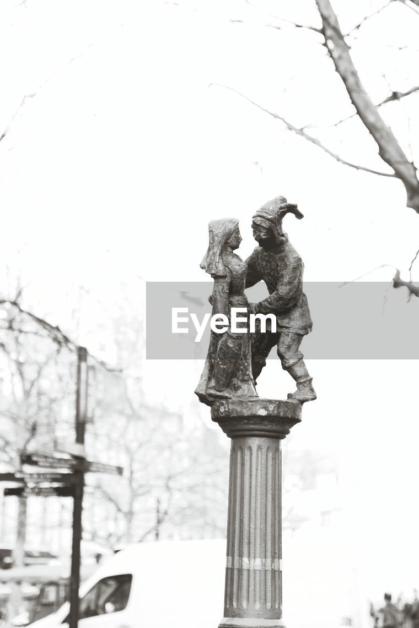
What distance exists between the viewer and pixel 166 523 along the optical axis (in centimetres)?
3041

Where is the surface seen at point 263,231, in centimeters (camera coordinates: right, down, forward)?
(33, -51, 653)

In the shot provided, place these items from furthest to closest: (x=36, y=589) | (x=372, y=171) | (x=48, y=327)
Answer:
(x=36, y=589) → (x=48, y=327) → (x=372, y=171)

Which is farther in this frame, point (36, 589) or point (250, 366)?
point (36, 589)

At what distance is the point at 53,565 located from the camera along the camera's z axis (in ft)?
79.9

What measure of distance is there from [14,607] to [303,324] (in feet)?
53.5

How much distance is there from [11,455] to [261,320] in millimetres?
19390

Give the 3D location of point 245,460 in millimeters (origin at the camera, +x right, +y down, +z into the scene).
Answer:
(211, 872, 6310)

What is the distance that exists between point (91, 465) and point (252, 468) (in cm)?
440

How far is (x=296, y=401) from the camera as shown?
643 cm

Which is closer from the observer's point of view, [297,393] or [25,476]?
[297,393]

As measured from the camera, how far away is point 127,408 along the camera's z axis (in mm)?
29078

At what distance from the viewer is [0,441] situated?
1006 inches

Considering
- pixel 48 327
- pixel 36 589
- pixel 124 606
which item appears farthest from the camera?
pixel 36 589

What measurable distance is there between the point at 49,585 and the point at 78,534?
12823 mm

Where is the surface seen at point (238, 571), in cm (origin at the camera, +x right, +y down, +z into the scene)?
(17, 149, 615)

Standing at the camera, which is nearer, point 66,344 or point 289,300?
point 289,300

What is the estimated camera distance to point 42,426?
970 inches

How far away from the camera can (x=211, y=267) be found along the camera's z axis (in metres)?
6.44

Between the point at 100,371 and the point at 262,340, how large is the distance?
69.6 feet

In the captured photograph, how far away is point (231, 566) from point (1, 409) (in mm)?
19716

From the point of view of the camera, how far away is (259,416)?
20.5 ft

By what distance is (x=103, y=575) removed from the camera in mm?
15480
